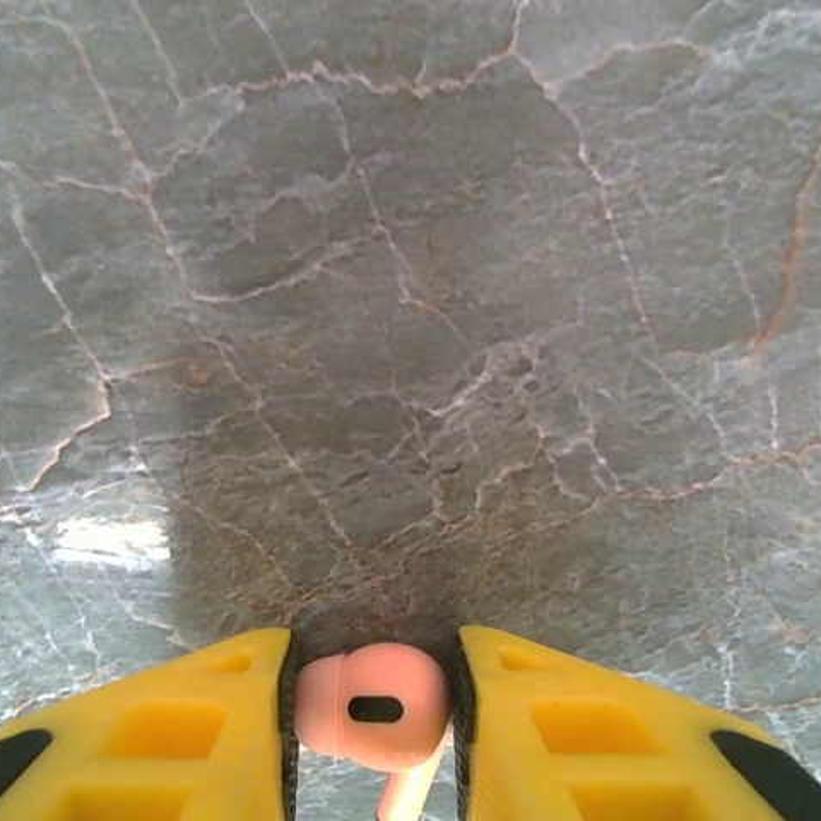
camera range to the coral-pink earbud (inches): 3.4
